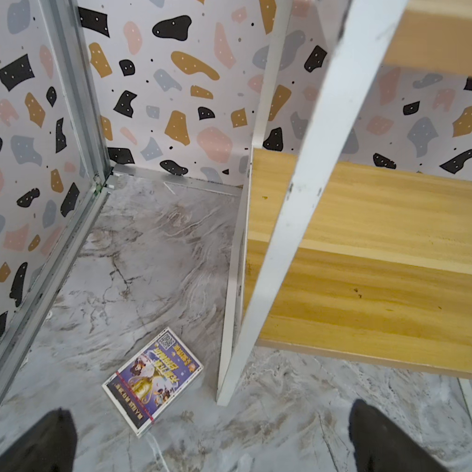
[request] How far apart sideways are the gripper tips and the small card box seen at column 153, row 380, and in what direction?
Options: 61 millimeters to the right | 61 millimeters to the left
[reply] 61 millimeters to the left
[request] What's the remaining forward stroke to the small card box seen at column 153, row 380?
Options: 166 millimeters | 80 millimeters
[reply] 166 millimeters
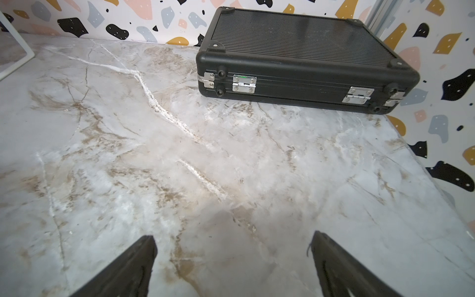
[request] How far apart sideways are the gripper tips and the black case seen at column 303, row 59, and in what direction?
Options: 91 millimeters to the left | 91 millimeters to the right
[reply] 91 millimeters to the right
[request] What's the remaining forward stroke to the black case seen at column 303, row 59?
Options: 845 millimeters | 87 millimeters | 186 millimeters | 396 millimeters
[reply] 186 millimeters
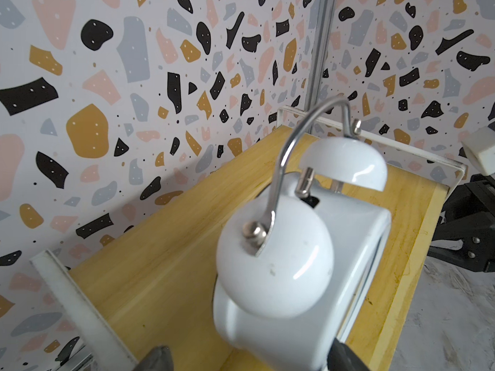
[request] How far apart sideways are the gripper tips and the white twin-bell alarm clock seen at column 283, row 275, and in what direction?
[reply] 8 millimeters to the right
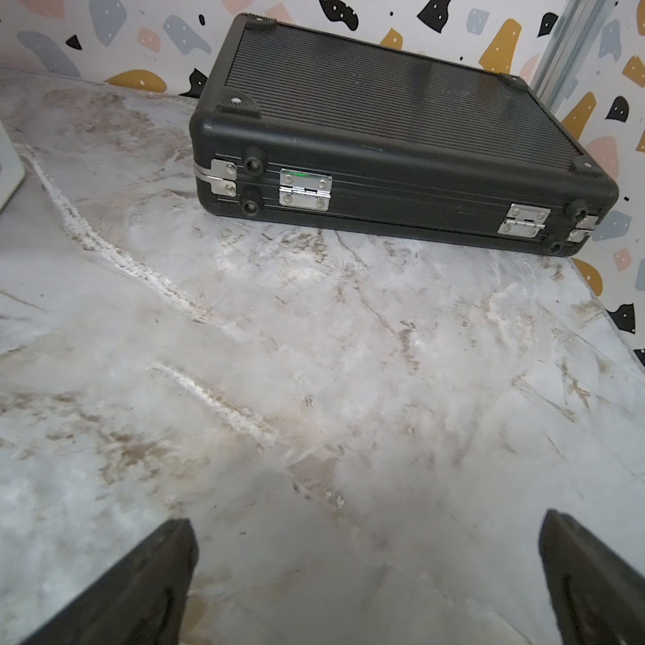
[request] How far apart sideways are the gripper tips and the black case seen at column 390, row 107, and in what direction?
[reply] 13 millimeters to the right
